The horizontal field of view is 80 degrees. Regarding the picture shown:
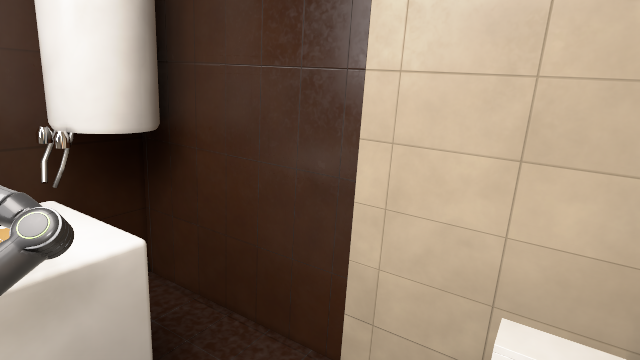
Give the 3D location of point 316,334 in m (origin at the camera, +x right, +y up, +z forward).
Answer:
(-0.019, -0.839, 2.078)

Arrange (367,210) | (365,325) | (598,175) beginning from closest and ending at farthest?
(598,175)
(367,210)
(365,325)

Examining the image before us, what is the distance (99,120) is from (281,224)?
1044mm

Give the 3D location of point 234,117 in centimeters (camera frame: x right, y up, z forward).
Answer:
(-47.3, 34.6, 211.7)

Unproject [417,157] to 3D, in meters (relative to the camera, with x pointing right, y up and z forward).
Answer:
(0.409, 0.094, 1.603)

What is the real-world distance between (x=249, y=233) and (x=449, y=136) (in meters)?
1.25

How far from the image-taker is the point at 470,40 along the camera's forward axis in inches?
55.79

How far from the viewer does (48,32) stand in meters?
1.78

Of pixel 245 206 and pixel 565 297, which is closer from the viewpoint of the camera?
pixel 565 297

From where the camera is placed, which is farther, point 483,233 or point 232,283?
point 232,283

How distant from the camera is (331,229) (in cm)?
190.2

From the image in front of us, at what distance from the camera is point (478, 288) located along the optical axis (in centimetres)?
156.4

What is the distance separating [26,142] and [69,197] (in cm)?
39.2

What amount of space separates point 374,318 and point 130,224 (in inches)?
70.82

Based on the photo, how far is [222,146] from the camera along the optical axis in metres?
2.21

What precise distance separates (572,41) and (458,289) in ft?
3.32

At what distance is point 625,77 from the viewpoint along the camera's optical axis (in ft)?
3.94

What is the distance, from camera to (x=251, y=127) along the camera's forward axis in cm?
206.3

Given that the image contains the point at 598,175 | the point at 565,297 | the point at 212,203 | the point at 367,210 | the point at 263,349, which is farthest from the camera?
the point at 212,203

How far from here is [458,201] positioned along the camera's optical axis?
1.54m

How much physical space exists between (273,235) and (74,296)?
3.459ft

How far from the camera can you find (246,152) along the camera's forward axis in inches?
83.28

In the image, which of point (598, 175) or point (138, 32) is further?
point (138, 32)
